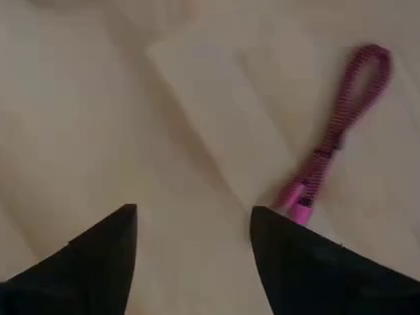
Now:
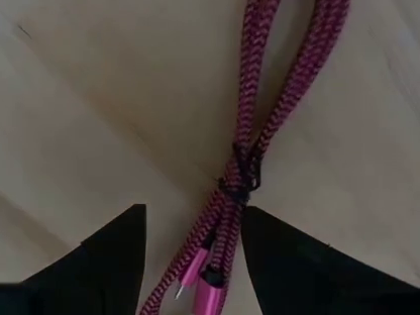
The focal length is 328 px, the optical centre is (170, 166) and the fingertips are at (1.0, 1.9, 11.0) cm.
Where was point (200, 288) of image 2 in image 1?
[296, 208]
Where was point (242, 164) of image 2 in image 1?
[334, 136]
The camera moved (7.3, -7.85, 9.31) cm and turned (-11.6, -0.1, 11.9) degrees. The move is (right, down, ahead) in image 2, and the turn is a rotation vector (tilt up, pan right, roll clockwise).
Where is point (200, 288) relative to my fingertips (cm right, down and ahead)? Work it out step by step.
Match in image 1: (296, 208)
Lens distortion: small
With the camera's turn undone = (296, 208) rotated by (11.6, 0.1, -11.9) degrees = (296, 115)
Disparity in y = 115 - 288 = -173 px
Pixels from centre = 115 - 166 = -51 px
Depth = (focal length * move down - pixels from centre * move ahead) / disparity = (328 * (-7.85) - (-51) * 9.31) / (-173) = (-2574.8 - (-474.81)) / (-173) = -2099.99 / (-173) = 12.1 cm
Right of the camera = (x - centre x) * depth / focal length = (200 - 170) * 12.1 / 328 = 1.1 cm
Down from the camera = (y - centre y) * depth / focal length = (288 - 166) * 12.1 / 328 = 4.5 cm
From the fingertips = (right, down, depth) - fingertips = (1.1, 4.5, 12.1) - (1.0, 1.9, 11.0) = (0.1, 2.6, 1.1) cm
If I closed now, would that point be between the fingertips? no
